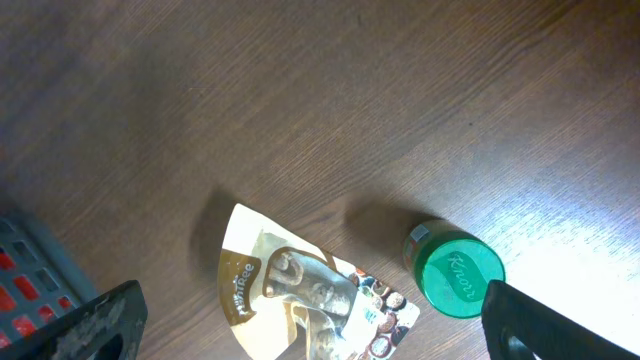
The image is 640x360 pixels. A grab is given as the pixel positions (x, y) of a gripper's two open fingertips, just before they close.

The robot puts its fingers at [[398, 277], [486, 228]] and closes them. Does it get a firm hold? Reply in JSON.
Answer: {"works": true}

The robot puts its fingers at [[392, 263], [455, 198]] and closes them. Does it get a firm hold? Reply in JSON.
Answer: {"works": false, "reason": "slips"}

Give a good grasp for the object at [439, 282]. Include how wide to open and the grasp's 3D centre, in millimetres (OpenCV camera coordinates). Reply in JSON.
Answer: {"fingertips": [[427, 307], [453, 218]], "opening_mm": 83, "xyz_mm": [108, 74, 283]}

